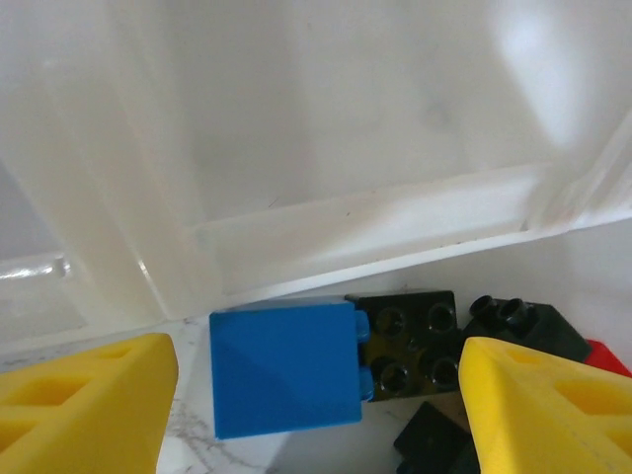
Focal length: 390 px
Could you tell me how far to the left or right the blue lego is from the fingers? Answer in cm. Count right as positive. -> -0.8
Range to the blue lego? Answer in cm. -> 10.0
